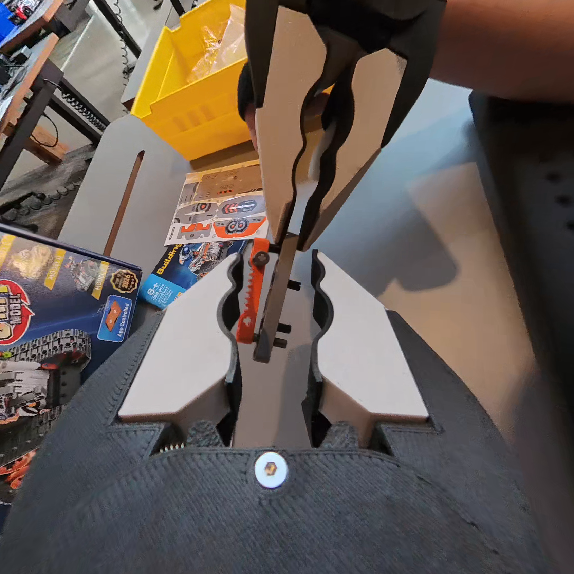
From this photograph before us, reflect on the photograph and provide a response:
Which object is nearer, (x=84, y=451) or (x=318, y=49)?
(x=84, y=451)

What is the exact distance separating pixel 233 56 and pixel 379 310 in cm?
42.1

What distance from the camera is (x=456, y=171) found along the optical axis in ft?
0.874

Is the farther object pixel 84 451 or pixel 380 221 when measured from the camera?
pixel 380 221

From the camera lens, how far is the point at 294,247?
0.471 feet

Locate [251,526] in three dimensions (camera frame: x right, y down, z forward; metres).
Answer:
(-0.006, 0.038, 0.045)

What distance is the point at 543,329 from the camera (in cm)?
18.9

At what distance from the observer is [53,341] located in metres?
0.266

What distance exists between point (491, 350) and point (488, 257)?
0.249ft

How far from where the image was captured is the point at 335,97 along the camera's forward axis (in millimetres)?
140

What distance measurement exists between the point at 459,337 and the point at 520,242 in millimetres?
84

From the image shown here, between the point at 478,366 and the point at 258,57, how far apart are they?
0.237 meters

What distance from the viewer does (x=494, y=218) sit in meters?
0.238

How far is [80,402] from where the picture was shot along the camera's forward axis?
0.215ft

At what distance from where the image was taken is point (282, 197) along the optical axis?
0.135 m

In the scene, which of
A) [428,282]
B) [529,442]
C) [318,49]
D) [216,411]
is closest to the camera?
[216,411]

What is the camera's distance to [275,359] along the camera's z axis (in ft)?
0.873

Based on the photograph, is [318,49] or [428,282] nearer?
[318,49]

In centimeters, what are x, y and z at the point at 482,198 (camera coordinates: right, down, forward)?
(17.5, -8.1, 24.9)

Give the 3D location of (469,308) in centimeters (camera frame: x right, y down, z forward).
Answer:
(14.4, 1.6, 22.2)

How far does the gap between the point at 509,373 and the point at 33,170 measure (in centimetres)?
399.3

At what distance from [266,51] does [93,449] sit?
0.153 m

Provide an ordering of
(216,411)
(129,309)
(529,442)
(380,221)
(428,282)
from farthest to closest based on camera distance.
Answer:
(129,309), (380,221), (428,282), (529,442), (216,411)
